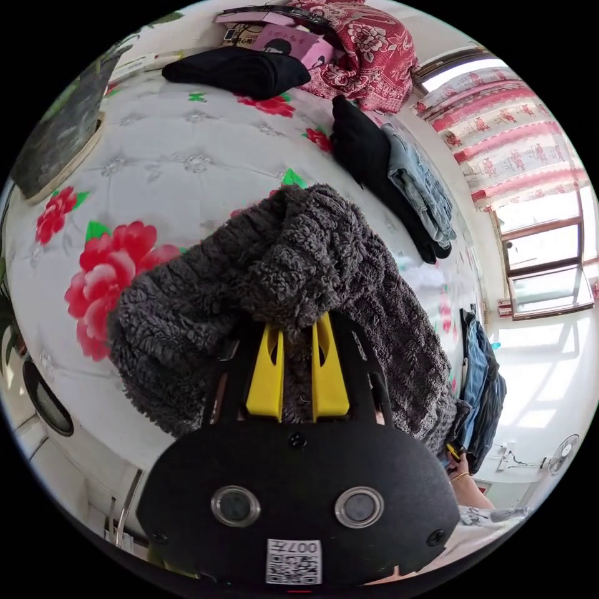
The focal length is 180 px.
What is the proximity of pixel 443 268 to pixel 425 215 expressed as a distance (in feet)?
1.046

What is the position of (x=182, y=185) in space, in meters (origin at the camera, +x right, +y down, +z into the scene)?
(-0.122, -0.122, 0.131)

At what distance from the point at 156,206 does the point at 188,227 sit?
4.4cm

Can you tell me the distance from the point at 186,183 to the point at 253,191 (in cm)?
7.6

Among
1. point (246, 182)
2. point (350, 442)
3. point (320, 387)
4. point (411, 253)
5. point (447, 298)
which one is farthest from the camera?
point (447, 298)

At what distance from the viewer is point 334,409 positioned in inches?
2.39

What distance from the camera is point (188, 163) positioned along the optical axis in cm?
13.3

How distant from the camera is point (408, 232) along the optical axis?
0.356 metres

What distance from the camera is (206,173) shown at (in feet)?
0.473

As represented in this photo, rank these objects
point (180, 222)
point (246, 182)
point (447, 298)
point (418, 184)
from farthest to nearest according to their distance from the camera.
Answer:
point (447, 298), point (418, 184), point (246, 182), point (180, 222)

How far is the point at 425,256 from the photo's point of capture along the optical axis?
367 mm

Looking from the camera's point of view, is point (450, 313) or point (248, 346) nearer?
point (248, 346)

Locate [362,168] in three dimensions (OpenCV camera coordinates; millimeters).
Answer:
(108, -237, 242)

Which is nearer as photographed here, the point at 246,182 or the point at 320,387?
the point at 320,387

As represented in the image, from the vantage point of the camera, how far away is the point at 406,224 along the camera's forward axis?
341 millimetres

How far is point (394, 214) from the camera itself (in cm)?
33.3

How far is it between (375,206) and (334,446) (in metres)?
0.365

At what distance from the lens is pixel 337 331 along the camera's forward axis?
96 mm

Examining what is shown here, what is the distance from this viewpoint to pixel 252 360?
7.9 centimetres

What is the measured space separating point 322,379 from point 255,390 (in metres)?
0.029

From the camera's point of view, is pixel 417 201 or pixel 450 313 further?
pixel 450 313

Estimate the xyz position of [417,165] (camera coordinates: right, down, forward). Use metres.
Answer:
(0.271, -0.321, 0.276)

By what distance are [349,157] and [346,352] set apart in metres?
0.315
